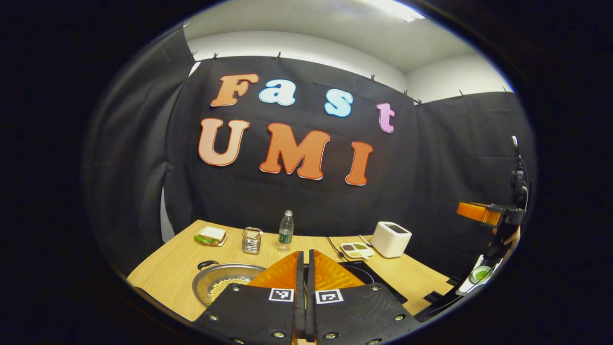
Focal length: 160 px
### camera to the surface at 304,179 longer than camera to the surface at 347,258? True or false?
True

### The surface at 197,179 vs the surface at 312,279: is the first one farther from the camera? True or false?
True

### How far from the camera would you say the surface at 425,189 is? Reply in plain English.
I'd say 79.5 centimetres.

### Please tell me the depth of the surface at 411,121 as seen from the camera. Reply in plain English.
It's 87.0 centimetres away.

